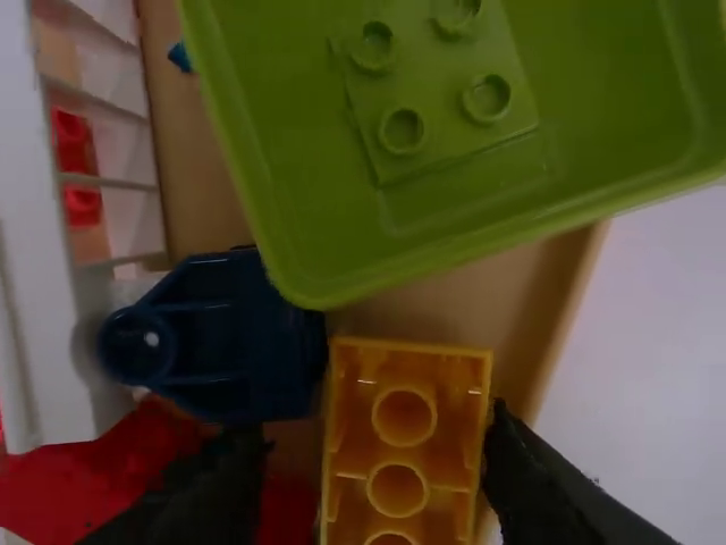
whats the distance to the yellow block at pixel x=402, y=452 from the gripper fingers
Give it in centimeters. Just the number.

0.9

